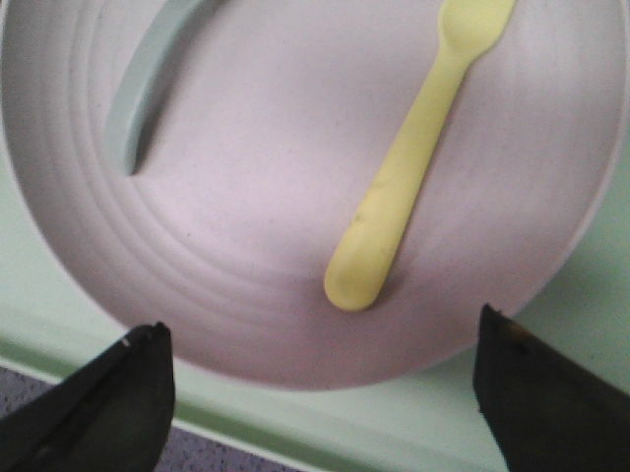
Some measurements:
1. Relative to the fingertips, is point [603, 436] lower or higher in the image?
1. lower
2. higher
1
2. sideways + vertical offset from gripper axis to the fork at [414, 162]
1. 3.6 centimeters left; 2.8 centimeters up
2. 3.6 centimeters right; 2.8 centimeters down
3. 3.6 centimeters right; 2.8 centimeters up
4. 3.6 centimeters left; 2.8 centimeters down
3
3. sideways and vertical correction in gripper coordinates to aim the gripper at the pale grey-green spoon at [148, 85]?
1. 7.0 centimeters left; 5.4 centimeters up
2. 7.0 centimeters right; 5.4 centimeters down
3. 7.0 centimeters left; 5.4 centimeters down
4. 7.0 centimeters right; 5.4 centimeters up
1
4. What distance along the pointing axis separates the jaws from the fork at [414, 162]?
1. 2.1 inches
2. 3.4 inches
2
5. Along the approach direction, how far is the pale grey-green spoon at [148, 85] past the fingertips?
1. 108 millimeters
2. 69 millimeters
1
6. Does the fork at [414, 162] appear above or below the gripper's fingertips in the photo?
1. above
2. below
1
